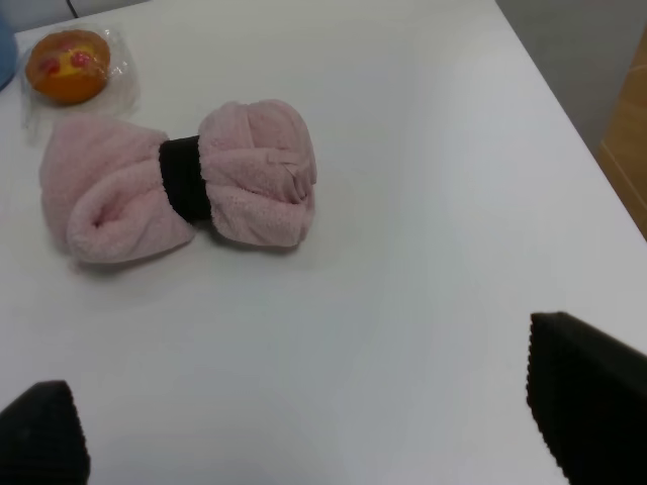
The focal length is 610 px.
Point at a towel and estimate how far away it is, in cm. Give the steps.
Location: (253, 172)
Opposite edges: (41, 191), (316, 172)
Size in the image = √((316 − 41)² + (191 − 172)²) = 276 px
Real size ≈ 17.2 cm
Depth = focal length × real size ÷ size in the image = 610 × 17.2 ÷ 276 = 38.0 cm
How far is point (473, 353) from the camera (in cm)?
35.1
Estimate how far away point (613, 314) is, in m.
0.36
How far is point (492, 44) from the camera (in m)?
0.53
